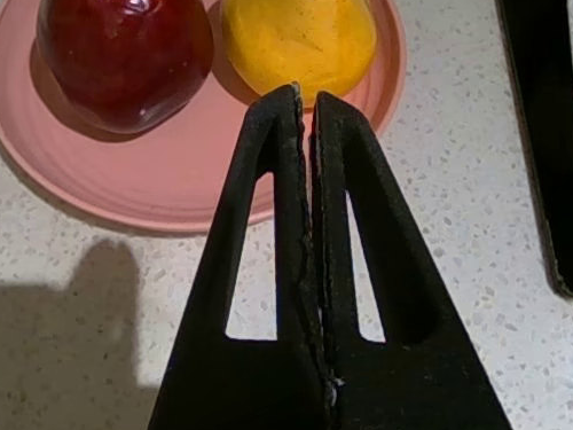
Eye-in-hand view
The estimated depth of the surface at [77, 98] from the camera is 27 centimetres.
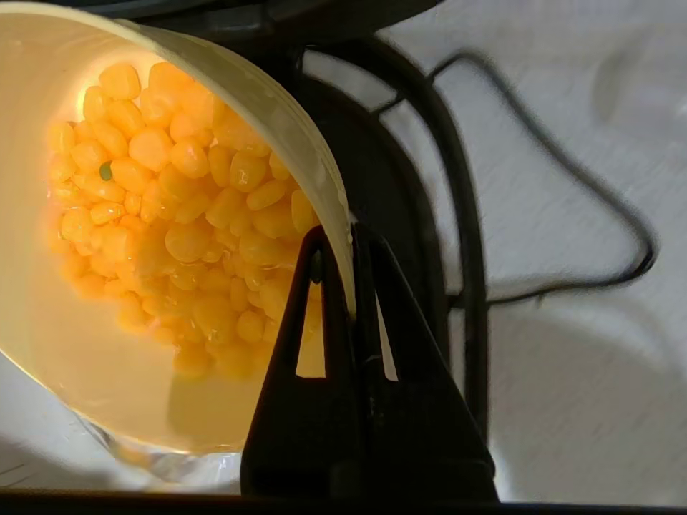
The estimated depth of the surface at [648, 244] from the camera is 33 centimetres.
